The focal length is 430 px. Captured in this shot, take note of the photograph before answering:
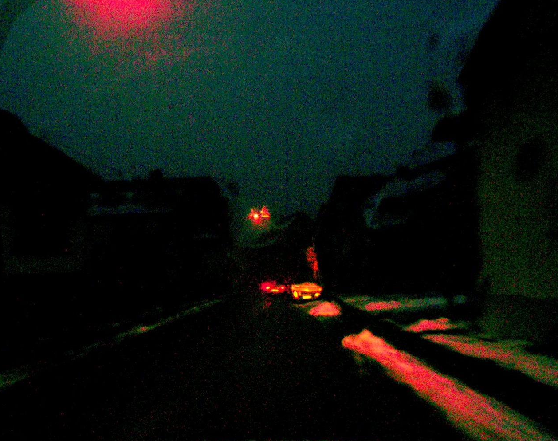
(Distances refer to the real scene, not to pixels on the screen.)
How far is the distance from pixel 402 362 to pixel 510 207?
395cm

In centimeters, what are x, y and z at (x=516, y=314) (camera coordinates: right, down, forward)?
(454, 182, 828)

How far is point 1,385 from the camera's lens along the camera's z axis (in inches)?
229

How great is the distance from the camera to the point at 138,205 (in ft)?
118

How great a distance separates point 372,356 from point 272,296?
25803mm

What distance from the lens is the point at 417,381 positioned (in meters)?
5.69

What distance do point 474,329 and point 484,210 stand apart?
261 cm

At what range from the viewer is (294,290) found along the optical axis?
80.4ft

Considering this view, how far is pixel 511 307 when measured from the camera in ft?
27.6

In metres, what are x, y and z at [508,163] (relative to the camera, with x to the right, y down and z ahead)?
(4.35, -1.03, 8.58)

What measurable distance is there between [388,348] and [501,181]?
3945 mm

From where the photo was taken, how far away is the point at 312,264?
47.9 metres

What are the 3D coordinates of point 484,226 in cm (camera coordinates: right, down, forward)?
(426, 18, 922)

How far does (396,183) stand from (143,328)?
2295 centimetres

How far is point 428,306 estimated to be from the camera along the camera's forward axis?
1680cm

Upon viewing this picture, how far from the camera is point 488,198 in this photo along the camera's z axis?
29.9 ft

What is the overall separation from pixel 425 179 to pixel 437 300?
38.1 ft

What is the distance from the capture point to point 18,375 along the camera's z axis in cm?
635
